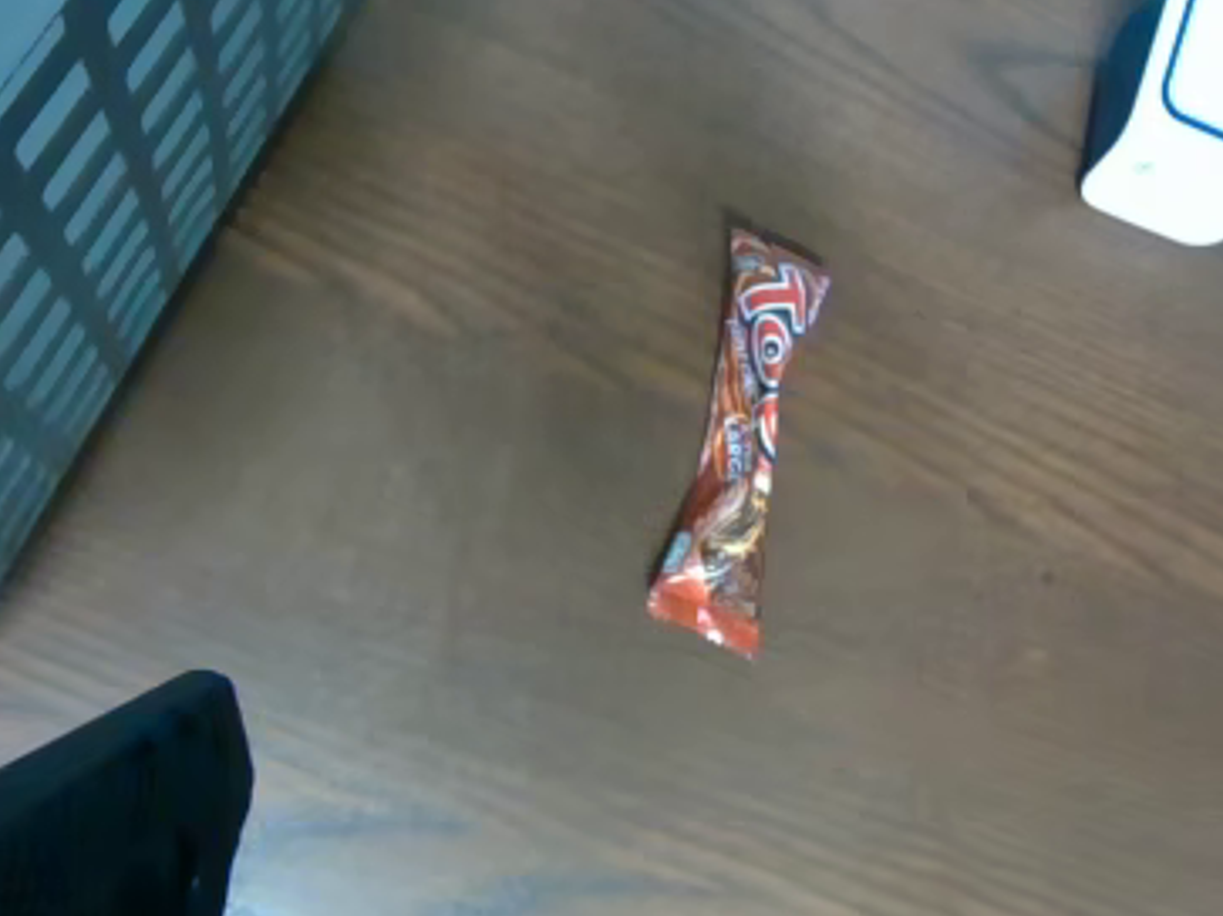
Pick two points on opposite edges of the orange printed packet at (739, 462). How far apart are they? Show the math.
Physical size ≈ 17.9 cm
Endpoints: (701, 631), (789, 250)
Size in the image = √((789 - 701)² + (631 - 250)²) = 391 px
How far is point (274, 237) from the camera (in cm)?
46.3
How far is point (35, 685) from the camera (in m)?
0.39
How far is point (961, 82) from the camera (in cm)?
59.0
